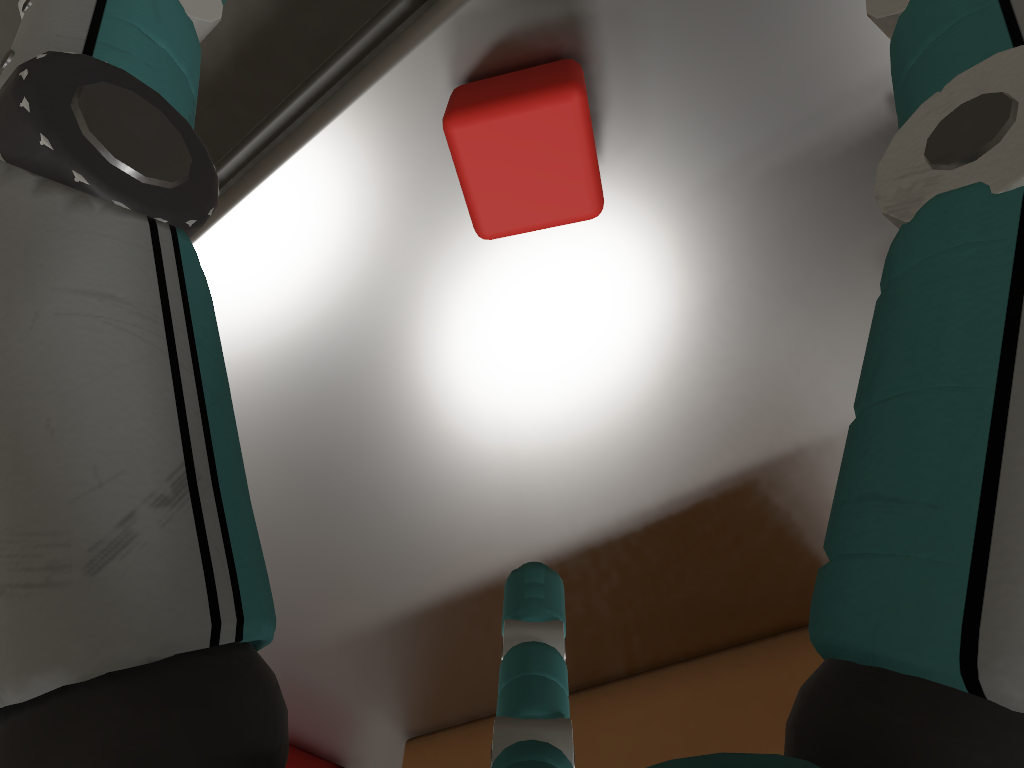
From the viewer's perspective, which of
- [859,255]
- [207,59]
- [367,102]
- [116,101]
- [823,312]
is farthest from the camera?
[207,59]

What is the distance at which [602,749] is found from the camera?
28.43 inches

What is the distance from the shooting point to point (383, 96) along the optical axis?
348 mm

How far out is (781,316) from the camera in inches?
16.93

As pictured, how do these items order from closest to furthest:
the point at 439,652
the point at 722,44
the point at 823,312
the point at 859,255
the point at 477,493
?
the point at 722,44 → the point at 859,255 → the point at 823,312 → the point at 477,493 → the point at 439,652

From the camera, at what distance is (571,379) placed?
47.2 centimetres

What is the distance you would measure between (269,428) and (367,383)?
0.10 metres

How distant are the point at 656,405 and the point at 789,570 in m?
0.26

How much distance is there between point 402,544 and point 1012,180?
1.975 feet

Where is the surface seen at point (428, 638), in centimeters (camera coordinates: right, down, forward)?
(-9.2, 28.2, 72.6)

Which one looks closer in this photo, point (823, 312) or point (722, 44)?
point (722, 44)

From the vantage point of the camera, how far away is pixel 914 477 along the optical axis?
0.147ft

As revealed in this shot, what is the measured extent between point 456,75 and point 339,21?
91.2cm

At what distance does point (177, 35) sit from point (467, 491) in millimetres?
503

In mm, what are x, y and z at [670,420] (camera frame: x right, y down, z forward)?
(120, 28, 495)

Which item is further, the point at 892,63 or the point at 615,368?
the point at 615,368

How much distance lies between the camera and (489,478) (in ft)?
1.79

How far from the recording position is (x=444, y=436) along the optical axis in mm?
515

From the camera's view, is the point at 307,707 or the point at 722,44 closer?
the point at 722,44

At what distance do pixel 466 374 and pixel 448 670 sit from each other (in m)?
0.46

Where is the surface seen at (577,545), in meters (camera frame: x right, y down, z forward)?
(0.060, 0.148, 0.603)

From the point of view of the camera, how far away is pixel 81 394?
45mm

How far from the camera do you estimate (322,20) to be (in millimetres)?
1093
